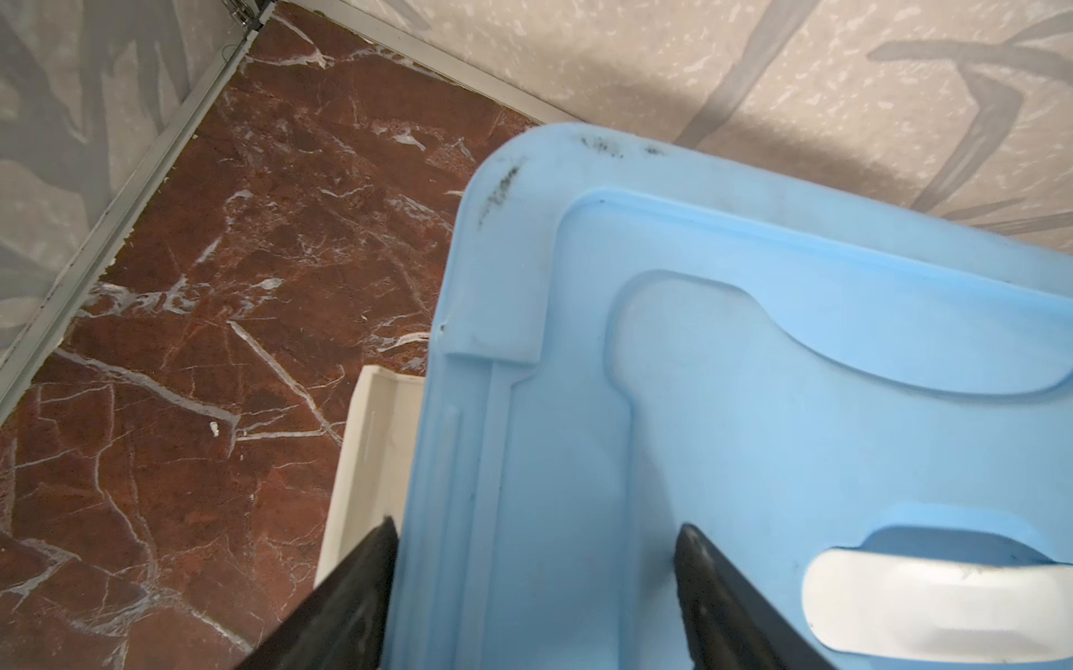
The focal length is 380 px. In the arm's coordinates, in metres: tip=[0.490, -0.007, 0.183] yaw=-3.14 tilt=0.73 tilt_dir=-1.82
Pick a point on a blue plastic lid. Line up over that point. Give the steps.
Blue plastic lid: pixel (728, 347)
Going straight down, the gripper lands at: (531, 551)
Offset right in the image ≈ 0.056 m
Offset up in the image ≈ 0.049 m
Image right, in the arm's axes = (cos(yaw), sin(yaw)) = (cos(-3.14), sin(-3.14)) = (-1.000, -0.002)
Image up, in the arm's axes = (-sin(yaw), cos(yaw)) = (0.002, -1.000)
Move = offset right * image right + offset up * image up = 0.056 * (-1.000, -0.002) + 0.049 * (0.002, -1.000) = (-0.056, -0.049) m
Goal = tip + move = (0.490, -0.007) + (-0.056, -0.049) = (0.434, -0.056) m
Distance to move = sqrt((-0.056)^2 + (-0.049)^2) = 0.074 m
Already lined up (within 0.02 m)? 0.074 >= 0.02, so no
